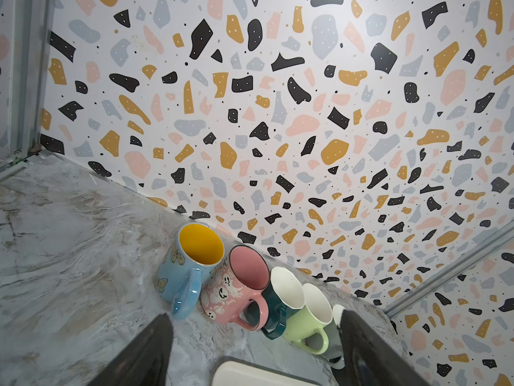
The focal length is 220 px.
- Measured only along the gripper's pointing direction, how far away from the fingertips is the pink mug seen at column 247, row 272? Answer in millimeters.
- 256mm.
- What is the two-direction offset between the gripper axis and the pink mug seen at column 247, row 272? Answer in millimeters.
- 16mm left, 212mm down.
